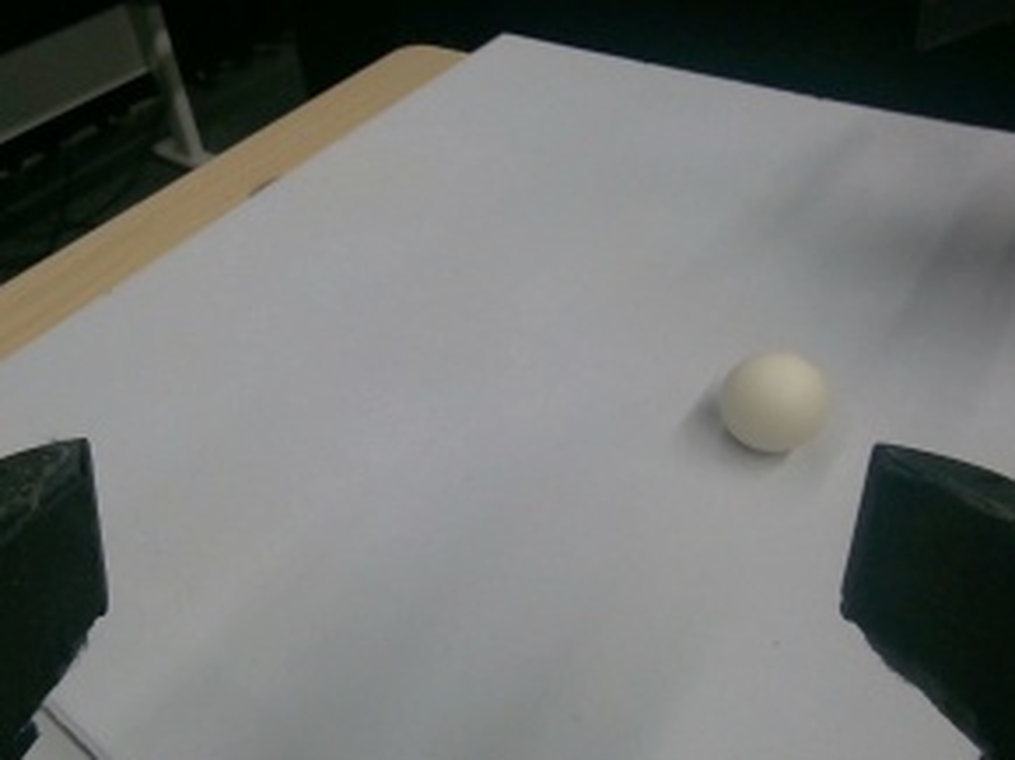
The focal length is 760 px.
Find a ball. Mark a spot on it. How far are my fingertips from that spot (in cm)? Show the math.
Where the fingertips would meet: at (470, 467), depth ≈ 11.4 cm
Ball: at (771, 397), depth ≈ 29.0 cm
Ahead = object depth - fingertip depth = 29.0 - 11.4 = 17.6 cm
Right of the fingertips ≈ 13.0 cm
Down from the fingertips ≈ -1.5 cm
Total distance = √(ahead² + right² + down²) = √(17.6² + 13.0² + (-1.5)²) = 21.9 cm
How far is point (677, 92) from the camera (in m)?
0.532
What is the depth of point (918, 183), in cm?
43.2
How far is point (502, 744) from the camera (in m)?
0.246
